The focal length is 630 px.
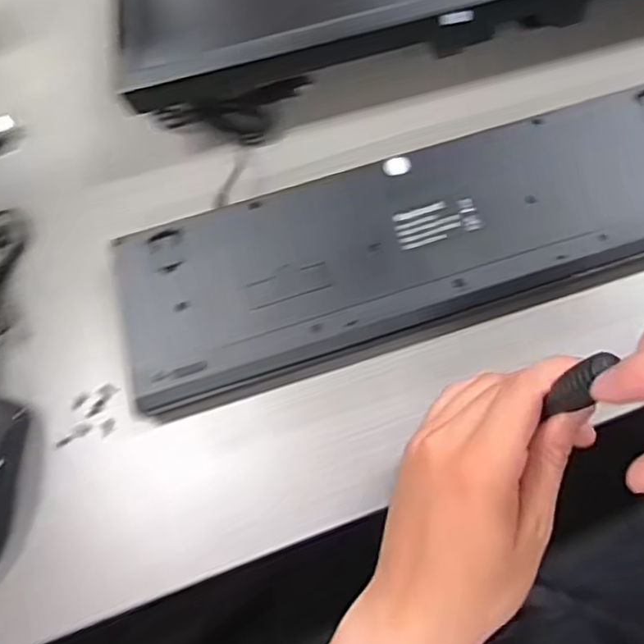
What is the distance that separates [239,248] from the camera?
433 millimetres

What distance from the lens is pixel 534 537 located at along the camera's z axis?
27.8 cm

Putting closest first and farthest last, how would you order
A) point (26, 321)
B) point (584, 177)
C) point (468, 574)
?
point (468, 574) < point (584, 177) < point (26, 321)

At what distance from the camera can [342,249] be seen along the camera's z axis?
42.2 centimetres

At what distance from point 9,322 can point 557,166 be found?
1.295ft

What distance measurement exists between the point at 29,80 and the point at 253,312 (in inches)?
13.69

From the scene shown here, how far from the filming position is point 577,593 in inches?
20.89

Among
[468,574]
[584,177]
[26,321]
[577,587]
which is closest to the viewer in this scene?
[468,574]

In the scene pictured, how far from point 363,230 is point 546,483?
0.21 meters

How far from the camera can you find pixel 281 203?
1.422 feet

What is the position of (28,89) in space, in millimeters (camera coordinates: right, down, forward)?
(-257, -211, 592)

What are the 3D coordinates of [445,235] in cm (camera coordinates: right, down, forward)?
(8.3, -5.9, 41.1)

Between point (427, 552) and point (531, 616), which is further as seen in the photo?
point (531, 616)

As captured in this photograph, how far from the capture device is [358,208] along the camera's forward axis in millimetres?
424

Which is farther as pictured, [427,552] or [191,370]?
[191,370]

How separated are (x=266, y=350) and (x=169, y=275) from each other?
83mm

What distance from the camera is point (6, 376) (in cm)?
46.8

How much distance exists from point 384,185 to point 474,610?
0.26 m

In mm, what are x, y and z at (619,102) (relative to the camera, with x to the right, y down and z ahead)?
(214, -159, 413)

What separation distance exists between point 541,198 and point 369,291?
0.13m

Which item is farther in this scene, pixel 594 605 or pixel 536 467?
pixel 594 605

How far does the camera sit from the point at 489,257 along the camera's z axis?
0.40 m

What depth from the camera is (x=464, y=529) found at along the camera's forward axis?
10.52 inches
